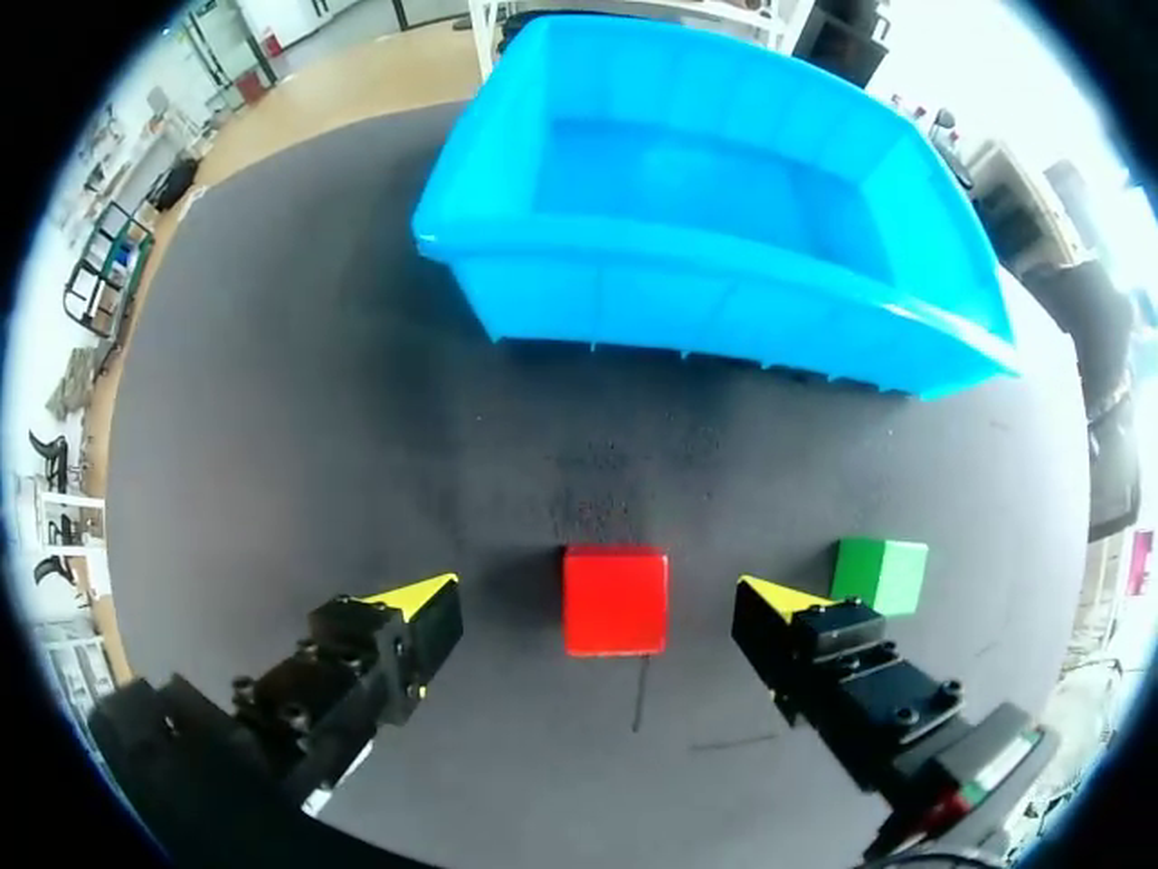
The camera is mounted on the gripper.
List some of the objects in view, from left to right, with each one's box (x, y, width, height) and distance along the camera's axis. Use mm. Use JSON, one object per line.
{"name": "red cube", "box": [563, 545, 105, 112], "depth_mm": 98}
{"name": "green block", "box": [831, 538, 97, 78], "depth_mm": 103}

